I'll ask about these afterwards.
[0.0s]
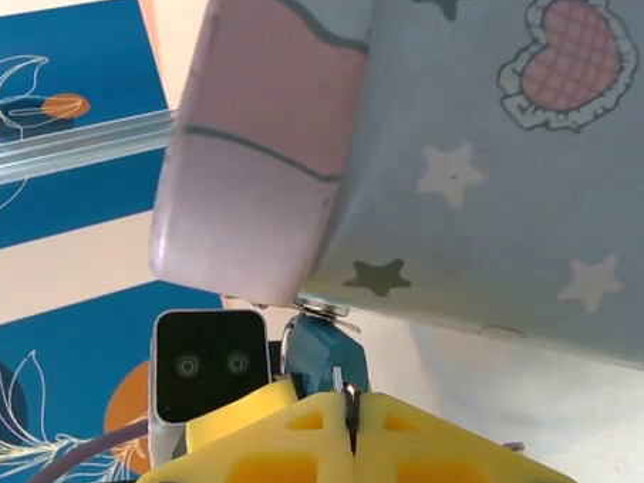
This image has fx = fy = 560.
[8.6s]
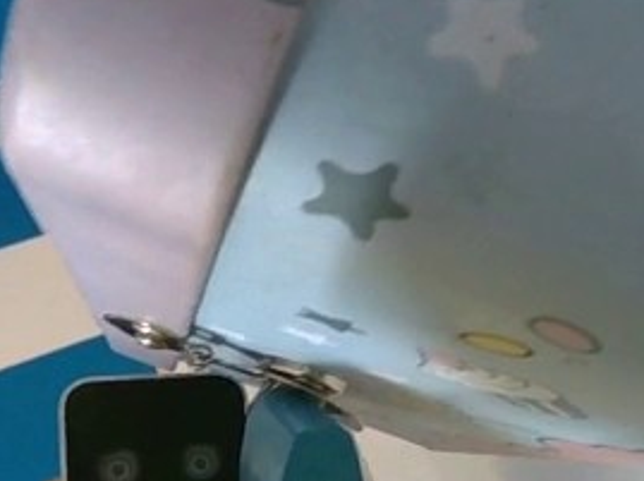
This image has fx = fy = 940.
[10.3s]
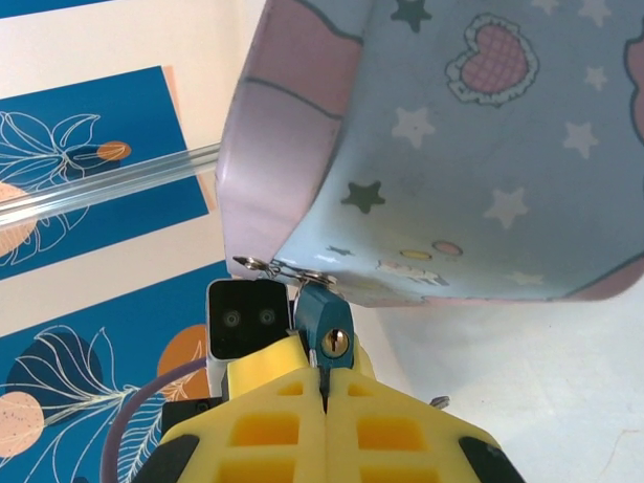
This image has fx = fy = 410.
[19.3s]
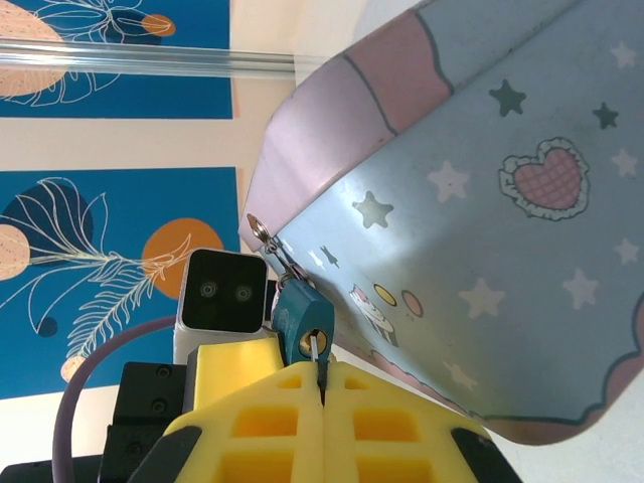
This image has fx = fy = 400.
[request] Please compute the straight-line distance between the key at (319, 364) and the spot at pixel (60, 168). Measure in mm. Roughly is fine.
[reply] 858 millimetres.
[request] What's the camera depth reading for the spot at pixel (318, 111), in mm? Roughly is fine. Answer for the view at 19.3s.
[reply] 73 millimetres.
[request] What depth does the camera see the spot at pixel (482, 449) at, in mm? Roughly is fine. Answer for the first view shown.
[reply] 72 millimetres.
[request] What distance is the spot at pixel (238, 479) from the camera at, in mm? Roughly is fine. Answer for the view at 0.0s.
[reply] 71 millimetres.
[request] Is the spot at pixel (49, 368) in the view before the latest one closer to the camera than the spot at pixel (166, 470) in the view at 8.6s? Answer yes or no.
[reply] No.
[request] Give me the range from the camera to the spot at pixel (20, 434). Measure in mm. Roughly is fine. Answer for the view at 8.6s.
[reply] 801 millimetres.
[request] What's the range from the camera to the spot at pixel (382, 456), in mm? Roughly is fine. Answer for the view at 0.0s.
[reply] 71 millimetres.
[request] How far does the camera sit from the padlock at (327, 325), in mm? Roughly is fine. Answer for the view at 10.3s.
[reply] 114 millimetres.
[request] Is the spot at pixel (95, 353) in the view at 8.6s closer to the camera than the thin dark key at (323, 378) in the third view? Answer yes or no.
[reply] No.
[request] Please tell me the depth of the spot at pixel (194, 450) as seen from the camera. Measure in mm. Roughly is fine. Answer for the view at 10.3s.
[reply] 61 millimetres.
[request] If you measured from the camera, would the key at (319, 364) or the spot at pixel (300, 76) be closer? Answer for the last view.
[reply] The key at (319, 364).
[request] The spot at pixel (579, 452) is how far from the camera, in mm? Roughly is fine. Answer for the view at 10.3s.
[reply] 209 millimetres.
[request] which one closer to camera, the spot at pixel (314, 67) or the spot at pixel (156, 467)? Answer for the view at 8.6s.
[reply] The spot at pixel (314, 67).
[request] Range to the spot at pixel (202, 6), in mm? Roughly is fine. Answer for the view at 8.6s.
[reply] 67 millimetres.
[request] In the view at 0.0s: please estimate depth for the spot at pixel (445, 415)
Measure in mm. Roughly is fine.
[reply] 382 millimetres.
